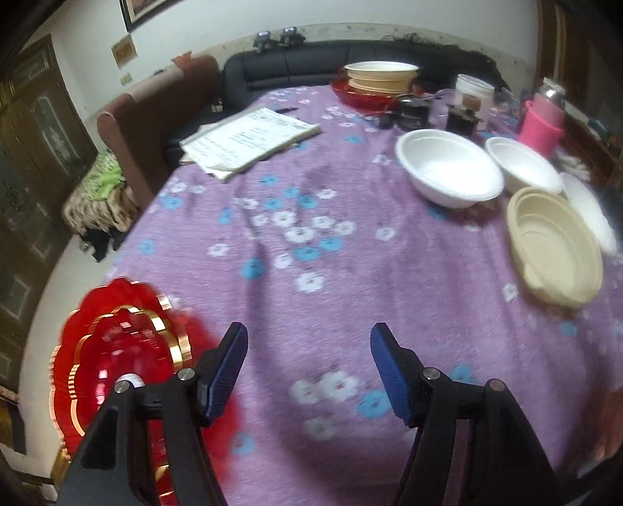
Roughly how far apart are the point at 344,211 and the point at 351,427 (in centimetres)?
19.8

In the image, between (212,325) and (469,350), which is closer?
(469,350)

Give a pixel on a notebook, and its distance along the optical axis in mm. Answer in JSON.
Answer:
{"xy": [249, 140], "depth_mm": 340}

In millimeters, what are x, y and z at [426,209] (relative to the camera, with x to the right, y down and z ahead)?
(127, -58, 233)

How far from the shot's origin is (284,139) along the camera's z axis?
332 mm

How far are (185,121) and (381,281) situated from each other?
4.986 feet

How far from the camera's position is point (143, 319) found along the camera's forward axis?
16.4 cm

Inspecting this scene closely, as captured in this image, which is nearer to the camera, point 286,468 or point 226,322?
point 286,468

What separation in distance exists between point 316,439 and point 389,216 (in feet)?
0.688

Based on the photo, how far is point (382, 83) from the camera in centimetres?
33.6

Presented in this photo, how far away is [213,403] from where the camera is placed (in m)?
0.067

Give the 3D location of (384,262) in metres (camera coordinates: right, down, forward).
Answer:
(0.066, -0.001, 0.204)

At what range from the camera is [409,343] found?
0.162 m

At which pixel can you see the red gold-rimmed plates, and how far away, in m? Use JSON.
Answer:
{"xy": [116, 350], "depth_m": 0.164}

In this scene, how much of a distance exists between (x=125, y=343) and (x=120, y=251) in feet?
0.492

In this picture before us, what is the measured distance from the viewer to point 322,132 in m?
0.355

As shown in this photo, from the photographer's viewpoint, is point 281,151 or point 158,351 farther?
point 281,151

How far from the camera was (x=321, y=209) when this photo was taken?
0.248 m

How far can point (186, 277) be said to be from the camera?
0.219 metres
